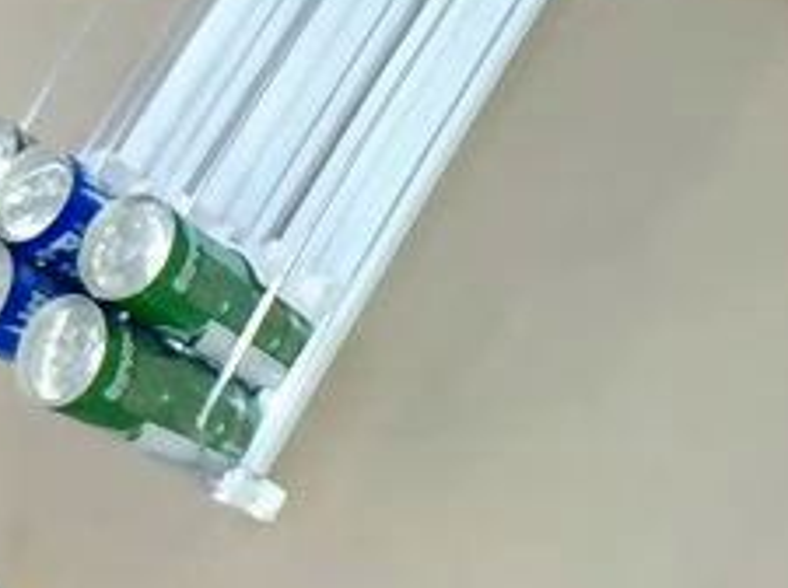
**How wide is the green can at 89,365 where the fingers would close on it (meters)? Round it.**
0.05 m

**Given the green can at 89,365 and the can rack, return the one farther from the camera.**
the can rack

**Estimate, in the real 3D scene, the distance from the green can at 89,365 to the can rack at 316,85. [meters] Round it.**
0.25 m

